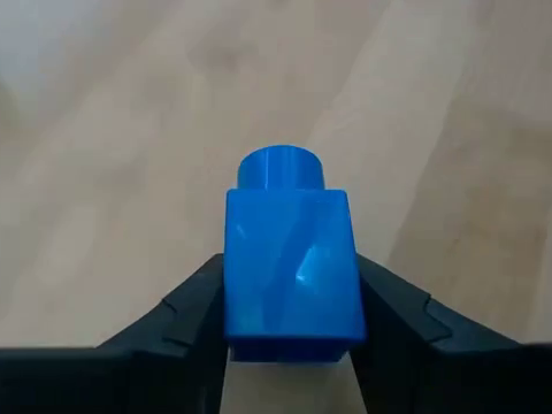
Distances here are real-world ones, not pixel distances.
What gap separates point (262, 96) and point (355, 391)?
0.385ft

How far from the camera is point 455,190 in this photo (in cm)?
14.7

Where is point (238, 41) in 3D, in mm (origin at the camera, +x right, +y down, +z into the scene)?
(-18, -77, 174)

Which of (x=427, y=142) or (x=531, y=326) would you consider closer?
(x=531, y=326)

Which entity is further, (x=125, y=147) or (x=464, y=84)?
(x=464, y=84)

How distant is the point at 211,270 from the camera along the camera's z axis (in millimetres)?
91

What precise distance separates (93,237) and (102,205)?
0.01m

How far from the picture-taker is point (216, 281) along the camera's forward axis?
3.33 inches

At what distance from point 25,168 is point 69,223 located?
3.2 cm

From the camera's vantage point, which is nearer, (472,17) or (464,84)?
(464,84)

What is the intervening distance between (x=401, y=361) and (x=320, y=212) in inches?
1.54

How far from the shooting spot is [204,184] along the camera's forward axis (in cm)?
13.9

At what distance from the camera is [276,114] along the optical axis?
0.16m

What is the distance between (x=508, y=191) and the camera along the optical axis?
0.490 feet

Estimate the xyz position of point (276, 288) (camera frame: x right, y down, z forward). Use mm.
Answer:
(0, 18, 83)

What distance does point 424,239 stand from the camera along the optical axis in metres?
0.14

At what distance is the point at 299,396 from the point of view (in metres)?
0.11

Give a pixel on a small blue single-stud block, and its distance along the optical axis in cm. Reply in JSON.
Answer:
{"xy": [289, 259], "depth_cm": 8.7}
